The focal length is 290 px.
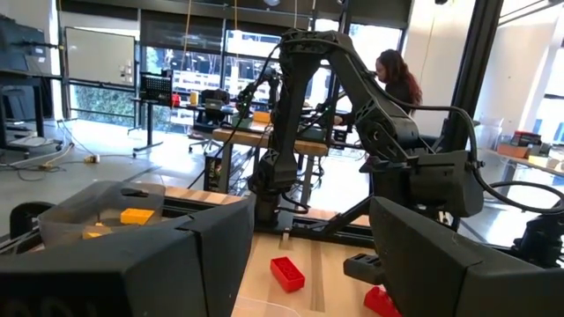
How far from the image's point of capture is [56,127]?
13.815ft

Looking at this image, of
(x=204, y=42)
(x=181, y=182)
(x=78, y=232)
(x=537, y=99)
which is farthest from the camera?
(x=204, y=42)

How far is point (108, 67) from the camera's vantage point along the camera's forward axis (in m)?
4.486

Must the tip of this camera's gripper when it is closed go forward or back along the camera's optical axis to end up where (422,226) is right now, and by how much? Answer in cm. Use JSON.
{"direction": "back", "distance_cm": 3.2}

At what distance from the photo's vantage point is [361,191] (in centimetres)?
350.0

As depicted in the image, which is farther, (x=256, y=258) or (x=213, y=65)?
(x=213, y=65)

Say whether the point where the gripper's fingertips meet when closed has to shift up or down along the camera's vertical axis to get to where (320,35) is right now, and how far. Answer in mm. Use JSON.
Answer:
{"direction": "up", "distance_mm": 226}

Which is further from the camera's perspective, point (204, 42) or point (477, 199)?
point (204, 42)

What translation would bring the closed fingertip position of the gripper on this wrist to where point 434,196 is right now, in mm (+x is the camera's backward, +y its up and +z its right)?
(-219, -23, 163)

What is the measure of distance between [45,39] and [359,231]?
5.415m

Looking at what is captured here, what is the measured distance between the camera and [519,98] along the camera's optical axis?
347.9 cm

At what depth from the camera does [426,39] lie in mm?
3665

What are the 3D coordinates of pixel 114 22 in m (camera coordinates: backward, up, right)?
(-4.396, 2.160, -2.661)

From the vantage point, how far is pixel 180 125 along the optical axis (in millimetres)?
4436

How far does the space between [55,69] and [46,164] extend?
1.971 m

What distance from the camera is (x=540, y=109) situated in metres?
3.508

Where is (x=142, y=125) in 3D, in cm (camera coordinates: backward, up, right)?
(-461.3, 57.6, -231.7)

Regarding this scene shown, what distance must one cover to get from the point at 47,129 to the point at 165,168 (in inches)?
81.82

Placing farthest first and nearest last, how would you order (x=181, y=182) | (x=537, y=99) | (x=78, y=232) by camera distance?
(x=537, y=99), (x=181, y=182), (x=78, y=232)

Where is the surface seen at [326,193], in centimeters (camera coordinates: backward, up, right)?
(-325.0, -36.8, 47.4)

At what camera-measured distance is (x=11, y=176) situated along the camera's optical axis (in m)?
2.778

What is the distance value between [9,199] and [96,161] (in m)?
1.192

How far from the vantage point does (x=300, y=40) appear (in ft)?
1.604

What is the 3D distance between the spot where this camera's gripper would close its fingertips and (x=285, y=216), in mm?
582

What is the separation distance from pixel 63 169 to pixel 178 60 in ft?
7.334

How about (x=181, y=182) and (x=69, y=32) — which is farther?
(x=69, y=32)

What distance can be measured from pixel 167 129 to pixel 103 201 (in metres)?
4.162
